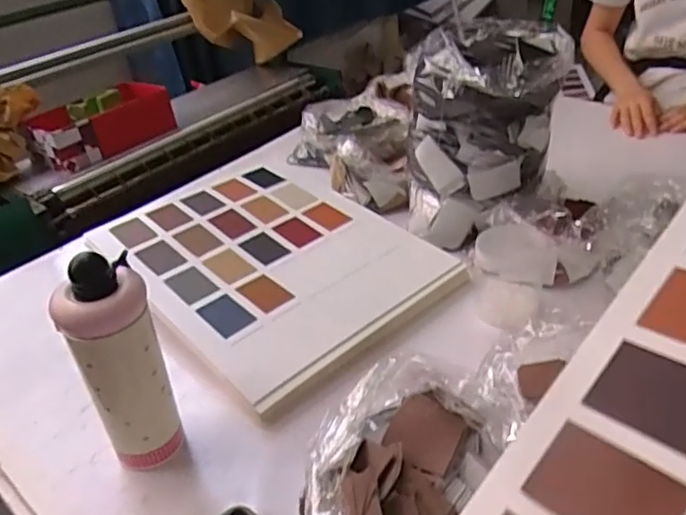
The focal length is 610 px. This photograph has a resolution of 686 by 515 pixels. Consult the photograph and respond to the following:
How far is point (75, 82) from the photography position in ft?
4.672

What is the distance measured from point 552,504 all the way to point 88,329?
395 mm

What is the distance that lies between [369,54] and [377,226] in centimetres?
197.7

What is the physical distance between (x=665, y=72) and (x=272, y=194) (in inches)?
34.08

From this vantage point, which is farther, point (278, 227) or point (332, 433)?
point (278, 227)

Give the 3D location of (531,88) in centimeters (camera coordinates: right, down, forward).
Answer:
(23.8, -21.3, 76.7)

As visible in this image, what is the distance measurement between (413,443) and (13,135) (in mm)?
1046

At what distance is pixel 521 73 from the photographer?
75.9 cm

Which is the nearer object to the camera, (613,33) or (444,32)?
(444,32)

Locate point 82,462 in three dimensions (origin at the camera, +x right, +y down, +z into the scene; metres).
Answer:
(-0.274, 0.215, 0.638)

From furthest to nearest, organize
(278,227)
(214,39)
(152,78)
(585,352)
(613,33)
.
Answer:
(152,78) → (214,39) → (613,33) → (278,227) → (585,352)

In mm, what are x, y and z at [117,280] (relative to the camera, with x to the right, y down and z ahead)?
(-199, 20, 536)

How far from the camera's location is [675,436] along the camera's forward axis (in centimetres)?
30.9

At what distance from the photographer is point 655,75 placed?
1.268 m

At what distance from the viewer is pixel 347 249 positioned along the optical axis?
2.817 ft

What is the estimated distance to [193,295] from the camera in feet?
2.553

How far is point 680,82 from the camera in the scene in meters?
1.235

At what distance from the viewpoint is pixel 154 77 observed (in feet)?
6.277

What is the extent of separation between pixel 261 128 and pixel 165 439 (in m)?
0.912

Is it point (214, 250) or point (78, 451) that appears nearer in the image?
point (78, 451)

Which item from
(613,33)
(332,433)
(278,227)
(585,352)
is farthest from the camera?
(613,33)

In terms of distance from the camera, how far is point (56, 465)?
63.7cm

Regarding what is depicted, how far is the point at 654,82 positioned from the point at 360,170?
0.731 metres
